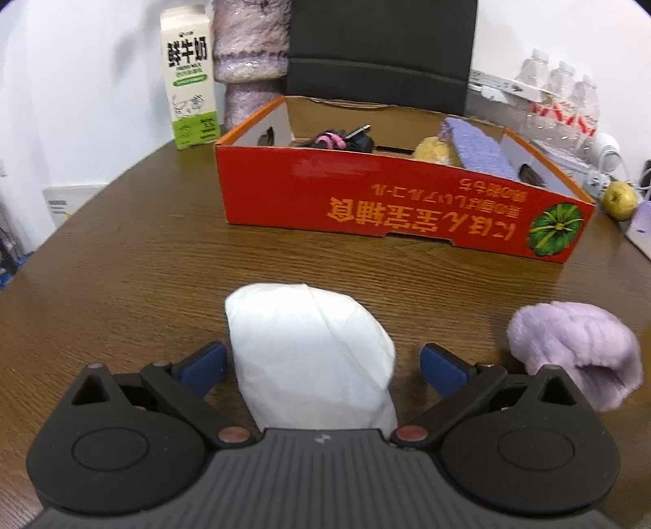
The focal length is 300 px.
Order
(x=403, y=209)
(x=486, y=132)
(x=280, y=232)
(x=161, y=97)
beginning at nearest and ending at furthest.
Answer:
(x=403, y=209), (x=280, y=232), (x=486, y=132), (x=161, y=97)

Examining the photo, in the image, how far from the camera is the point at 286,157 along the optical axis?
0.198 m

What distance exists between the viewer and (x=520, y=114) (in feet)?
1.103

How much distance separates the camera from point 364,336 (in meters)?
0.152

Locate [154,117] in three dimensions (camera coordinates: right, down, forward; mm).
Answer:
(-377, -342, 536)

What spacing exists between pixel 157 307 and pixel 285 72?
375mm

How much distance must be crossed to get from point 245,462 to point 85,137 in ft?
3.008

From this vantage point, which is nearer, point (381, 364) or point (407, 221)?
point (381, 364)

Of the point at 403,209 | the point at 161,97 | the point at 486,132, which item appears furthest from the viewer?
the point at 161,97

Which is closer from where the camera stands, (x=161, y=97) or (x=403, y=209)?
(x=403, y=209)

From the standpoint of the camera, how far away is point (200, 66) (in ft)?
1.107

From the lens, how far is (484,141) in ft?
0.899

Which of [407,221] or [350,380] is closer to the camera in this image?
[350,380]

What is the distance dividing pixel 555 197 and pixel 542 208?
0.015 metres

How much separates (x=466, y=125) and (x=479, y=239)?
0.147 meters

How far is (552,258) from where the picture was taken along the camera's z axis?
227 mm

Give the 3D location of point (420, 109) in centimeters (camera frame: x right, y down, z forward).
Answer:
(13.0, -21.9, 35.4)

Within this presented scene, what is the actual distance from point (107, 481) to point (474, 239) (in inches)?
10.26

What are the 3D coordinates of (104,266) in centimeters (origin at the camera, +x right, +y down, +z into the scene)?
(-18.2, -0.4, 20.5)

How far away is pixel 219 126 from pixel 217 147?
309 millimetres

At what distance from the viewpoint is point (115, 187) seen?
0.314 metres

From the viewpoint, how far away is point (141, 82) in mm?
478

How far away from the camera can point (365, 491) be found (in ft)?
0.140
